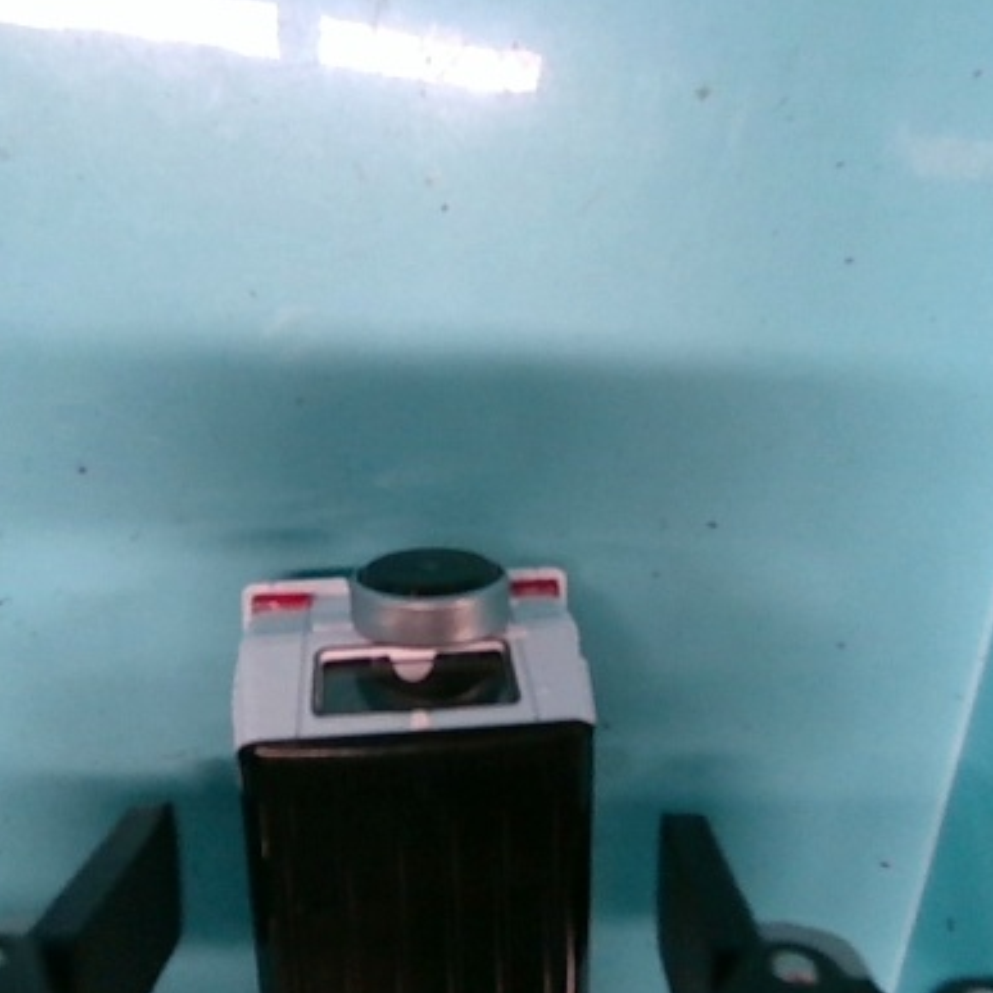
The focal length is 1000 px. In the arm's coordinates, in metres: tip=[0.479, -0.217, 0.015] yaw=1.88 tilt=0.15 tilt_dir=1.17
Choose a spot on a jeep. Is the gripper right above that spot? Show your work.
Jeep: pixel (409, 858)
Spot straight below the gripper: (425, 852)
Gap right in the image ≈ -0.004 m
Gap up in the image ≈ 0.021 m
Image right, in the arm's axes = (cos(yaw), sin(yaw)) = (cos(1.88), sin(1.88)) = (-0.304, 0.953)
Image up, in the arm's axes = (-sin(yaw), cos(yaw)) = (-0.953, -0.304)
Move = gap right × image right + gap up × image up = -0.004 × (-0.304, 0.953) + 0.021 × (-0.953, -0.304) = (-0.019, -0.010) m
Target = tip + move = (0.479, -0.217) + (-0.019, -0.010) = (0.460, -0.227) m
Length of the move = √((-0.019)² + (-0.010)²) = 0.021 m
Lined up (within 0.02 m)? 0.021 ≥ 0.02, so no
